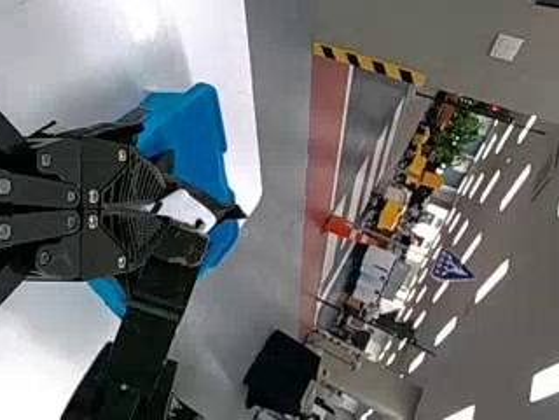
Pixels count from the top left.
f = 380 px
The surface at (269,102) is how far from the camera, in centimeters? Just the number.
240.6
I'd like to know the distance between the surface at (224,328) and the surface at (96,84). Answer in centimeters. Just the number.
314.6
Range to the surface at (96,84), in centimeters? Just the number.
39.0
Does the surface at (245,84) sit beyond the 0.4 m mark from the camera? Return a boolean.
true
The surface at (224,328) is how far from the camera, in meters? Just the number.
3.302
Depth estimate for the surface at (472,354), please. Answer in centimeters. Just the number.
512.3
